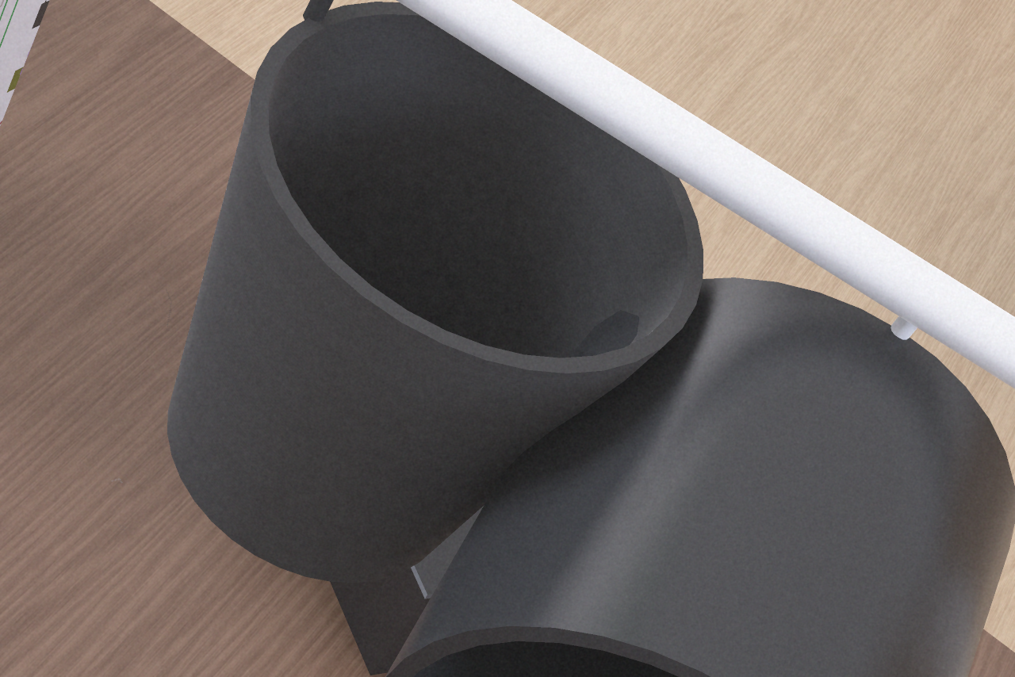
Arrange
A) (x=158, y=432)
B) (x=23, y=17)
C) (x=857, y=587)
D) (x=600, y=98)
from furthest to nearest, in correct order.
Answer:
(x=158, y=432)
(x=23, y=17)
(x=600, y=98)
(x=857, y=587)

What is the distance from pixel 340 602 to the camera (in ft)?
2.176

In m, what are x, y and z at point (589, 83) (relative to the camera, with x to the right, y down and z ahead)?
(0.013, -0.041, 0.364)

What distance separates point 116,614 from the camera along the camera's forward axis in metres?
0.629

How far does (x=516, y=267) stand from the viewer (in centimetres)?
41.6

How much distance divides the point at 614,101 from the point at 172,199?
400 millimetres

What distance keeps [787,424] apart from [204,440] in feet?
0.335

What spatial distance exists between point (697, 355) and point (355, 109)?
0.078 m

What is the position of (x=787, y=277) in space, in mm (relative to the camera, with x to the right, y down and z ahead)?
(262, -58, 2135)

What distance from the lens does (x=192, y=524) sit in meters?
0.660

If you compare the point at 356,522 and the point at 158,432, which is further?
the point at 158,432

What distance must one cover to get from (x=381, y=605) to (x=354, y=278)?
314mm

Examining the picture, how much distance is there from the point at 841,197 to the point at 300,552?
190.5 cm

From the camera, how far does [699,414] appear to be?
0.356 meters

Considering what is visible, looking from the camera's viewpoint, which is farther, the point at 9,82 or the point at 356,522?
the point at 9,82

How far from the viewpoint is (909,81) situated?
2.451 meters

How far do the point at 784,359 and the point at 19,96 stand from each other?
437 mm

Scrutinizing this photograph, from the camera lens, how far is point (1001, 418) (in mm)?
2136

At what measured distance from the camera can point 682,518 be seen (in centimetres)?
33.9

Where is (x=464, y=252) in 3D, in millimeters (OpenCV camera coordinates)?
(-8, -16, 421)

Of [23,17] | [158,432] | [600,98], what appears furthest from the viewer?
[158,432]

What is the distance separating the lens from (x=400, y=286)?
1.404 ft

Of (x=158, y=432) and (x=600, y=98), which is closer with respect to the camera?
(x=600, y=98)
